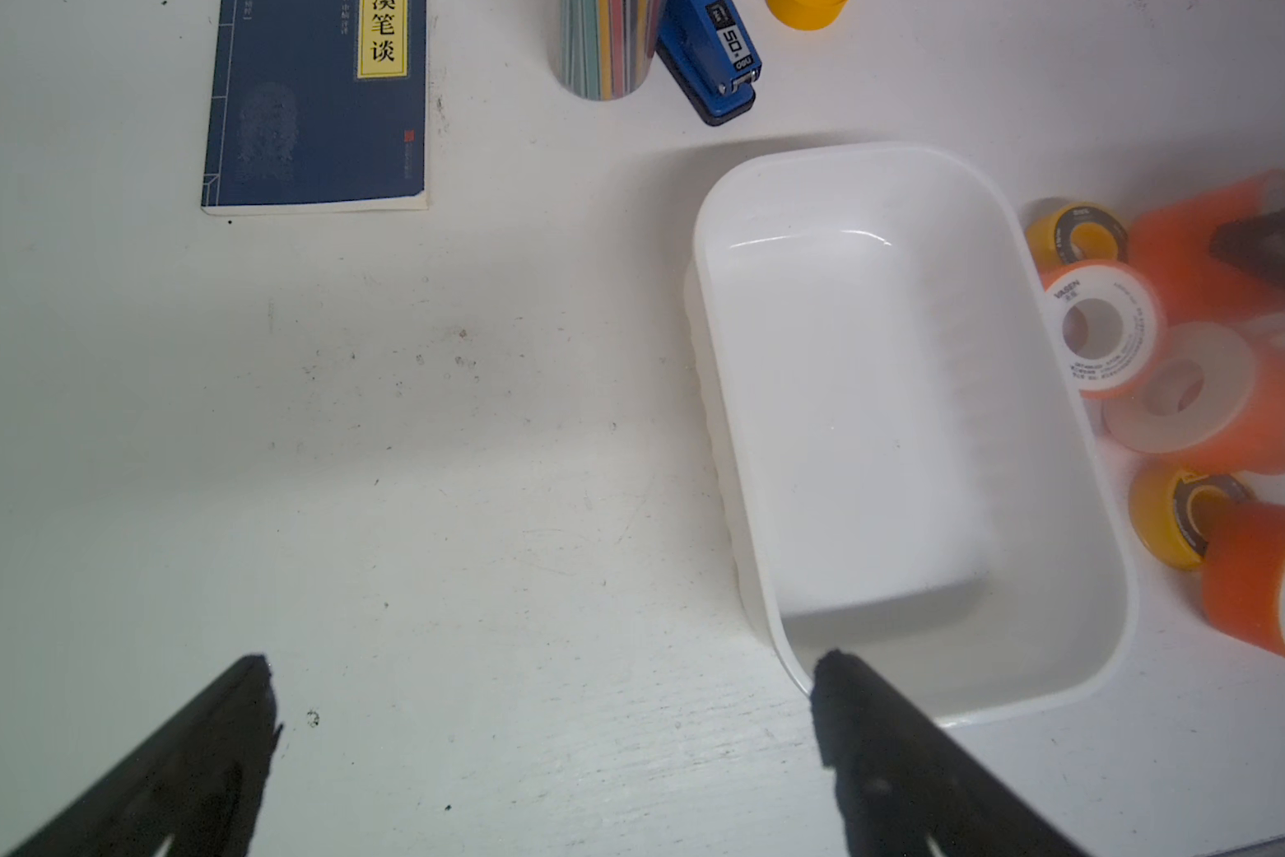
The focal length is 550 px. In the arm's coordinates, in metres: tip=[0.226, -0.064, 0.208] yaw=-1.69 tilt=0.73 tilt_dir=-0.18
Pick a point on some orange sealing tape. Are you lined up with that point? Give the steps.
Orange sealing tape: at (1204, 289)
Going straight down, the gripper lands at: (542, 579)
Error right in the picture ≈ 0.350 m
Error up in the picture ≈ 0.138 m
Picture right, in the arm's axes = (cos(yaw), sin(yaw)) = (cos(-1.69), sin(-1.69)) = (-0.119, -0.993)
Picture up, in the arm's axes = (-sin(yaw), cos(yaw)) = (0.993, -0.119)
Move = error right × picture right + error up × picture up = 0.350 × (-0.119, -0.993) + 0.138 × (0.993, -0.119) = (0.095, -0.364) m
Goal = tip + move = (0.226, -0.064) + (0.095, -0.364) = (0.321, -0.428) m
Length of the move = √(0.095² + (-0.364)²) = 0.376 m
Lined up (within 0.02 m)? 0.376 ≥ 0.02, so no
